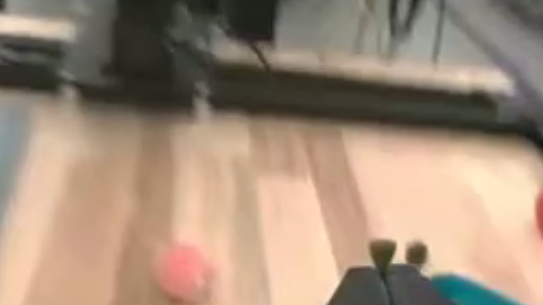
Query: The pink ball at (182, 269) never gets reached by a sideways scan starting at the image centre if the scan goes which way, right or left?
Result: right
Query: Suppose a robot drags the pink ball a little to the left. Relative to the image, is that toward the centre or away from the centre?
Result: away from the centre
